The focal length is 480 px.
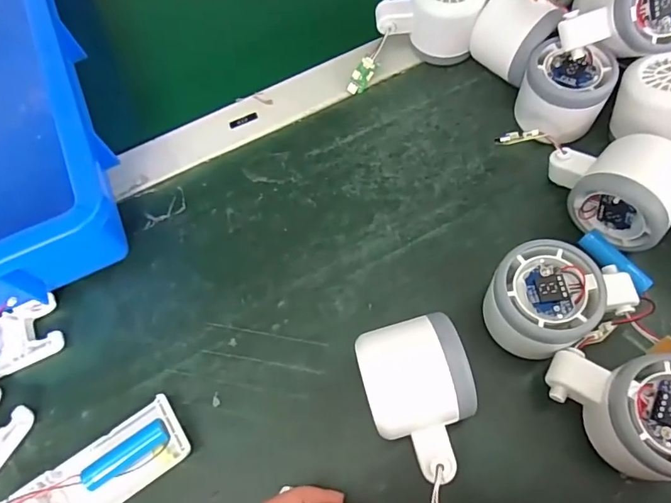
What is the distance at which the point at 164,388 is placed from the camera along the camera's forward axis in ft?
1.00

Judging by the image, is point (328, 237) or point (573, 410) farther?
point (328, 237)

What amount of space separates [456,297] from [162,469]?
0.21 meters

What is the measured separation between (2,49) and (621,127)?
1.740 feet

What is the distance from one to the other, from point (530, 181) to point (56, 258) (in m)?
0.32

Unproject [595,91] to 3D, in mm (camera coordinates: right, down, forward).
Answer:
(175, -108, 311)

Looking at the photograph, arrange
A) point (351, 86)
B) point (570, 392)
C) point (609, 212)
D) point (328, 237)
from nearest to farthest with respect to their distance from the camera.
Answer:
point (570, 392) → point (609, 212) → point (328, 237) → point (351, 86)

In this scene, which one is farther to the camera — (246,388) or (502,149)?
(502,149)

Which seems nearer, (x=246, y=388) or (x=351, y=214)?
(x=246, y=388)

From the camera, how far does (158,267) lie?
0.34 m

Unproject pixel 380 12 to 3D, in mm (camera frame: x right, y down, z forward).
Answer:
(36, -190, 376)

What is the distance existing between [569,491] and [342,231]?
21.2cm

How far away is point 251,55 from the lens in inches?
19.29

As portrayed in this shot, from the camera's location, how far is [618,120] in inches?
12.91

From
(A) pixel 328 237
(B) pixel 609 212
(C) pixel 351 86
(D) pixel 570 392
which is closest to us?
(D) pixel 570 392

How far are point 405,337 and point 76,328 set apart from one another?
0.740 feet

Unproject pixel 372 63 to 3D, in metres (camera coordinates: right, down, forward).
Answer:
(0.030, -0.151, 0.381)

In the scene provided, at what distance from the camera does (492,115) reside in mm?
367

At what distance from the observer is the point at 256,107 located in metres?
0.39

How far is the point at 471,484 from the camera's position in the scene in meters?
0.27

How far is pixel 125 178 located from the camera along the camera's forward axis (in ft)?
1.22

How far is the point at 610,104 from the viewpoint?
1.084ft

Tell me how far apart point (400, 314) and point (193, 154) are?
0.20 m
